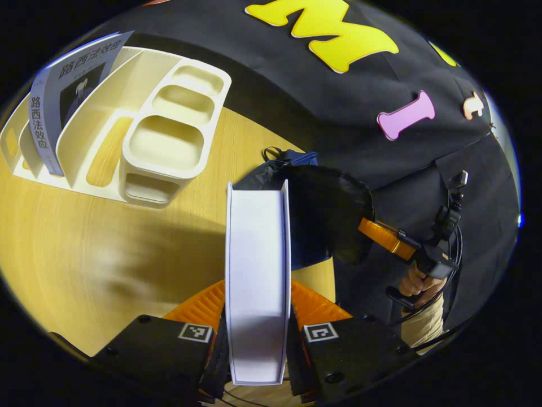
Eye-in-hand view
(1) How far is the spot at pixel (198, 289) from where the picture was taken?
Solution: Roughly 280 millimetres
(2) For my depth test, please say which of the spot at pixel (324, 271) and the spot at pixel (176, 259) is the farther object.
Solution: The spot at pixel (324, 271)
(3) If I'm looking through this camera, how far away is the spot at pixel (131, 260)?
Solution: Roughly 206 millimetres
